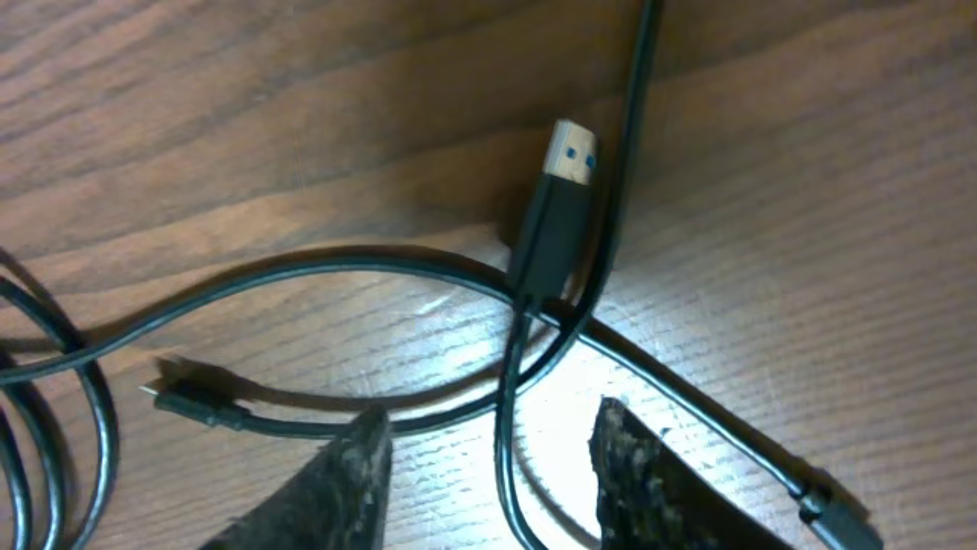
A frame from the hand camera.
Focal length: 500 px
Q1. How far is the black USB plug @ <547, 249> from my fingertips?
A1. Approximately 0.048 m

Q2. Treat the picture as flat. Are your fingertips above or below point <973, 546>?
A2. Above

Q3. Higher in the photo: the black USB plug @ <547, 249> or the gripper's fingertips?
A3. The black USB plug @ <547, 249>

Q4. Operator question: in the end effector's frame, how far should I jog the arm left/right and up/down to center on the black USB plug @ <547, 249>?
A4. Right by 0.015 m and up by 0.028 m

